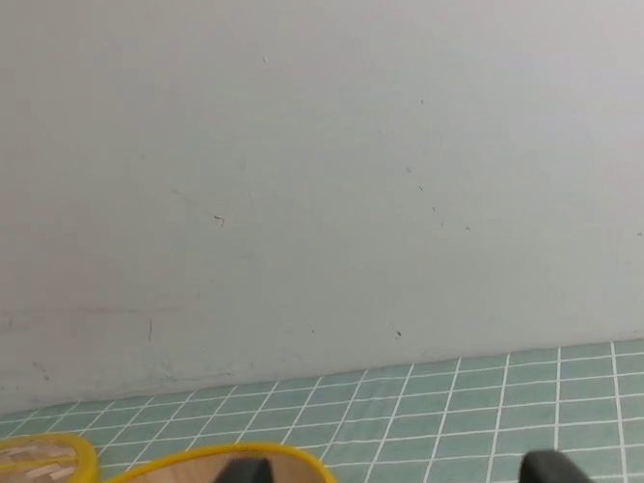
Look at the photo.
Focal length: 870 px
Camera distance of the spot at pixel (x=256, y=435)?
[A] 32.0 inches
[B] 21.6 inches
A

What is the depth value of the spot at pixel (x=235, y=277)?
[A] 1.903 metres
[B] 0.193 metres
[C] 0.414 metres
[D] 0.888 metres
D

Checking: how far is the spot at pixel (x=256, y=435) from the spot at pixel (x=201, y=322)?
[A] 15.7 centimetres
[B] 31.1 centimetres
A

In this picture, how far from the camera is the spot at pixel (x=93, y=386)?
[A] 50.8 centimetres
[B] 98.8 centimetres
B

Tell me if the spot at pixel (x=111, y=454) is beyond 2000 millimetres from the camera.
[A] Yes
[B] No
B

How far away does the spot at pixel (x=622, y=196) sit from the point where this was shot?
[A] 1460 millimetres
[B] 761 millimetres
B

